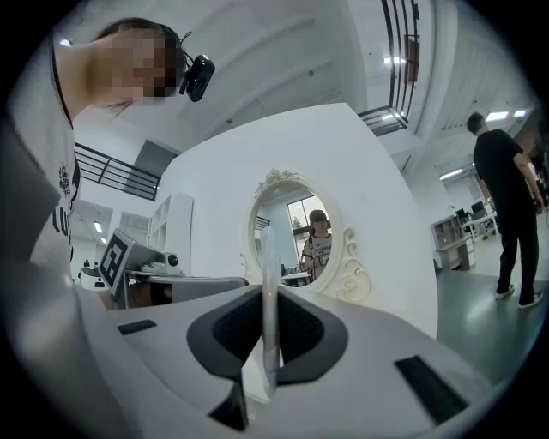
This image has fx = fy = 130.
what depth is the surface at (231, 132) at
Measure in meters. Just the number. 1.195
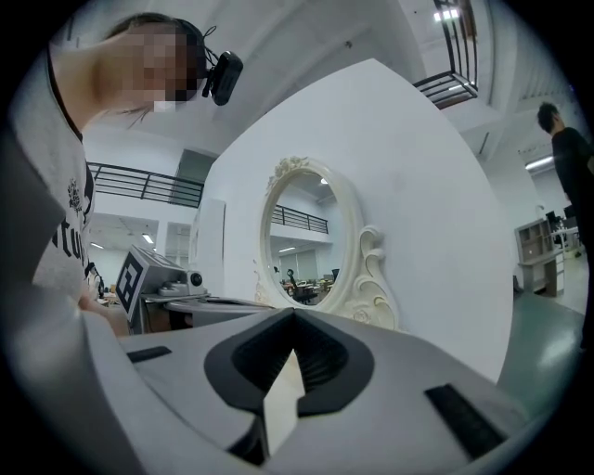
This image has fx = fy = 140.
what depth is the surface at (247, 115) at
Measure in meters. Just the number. 3.191
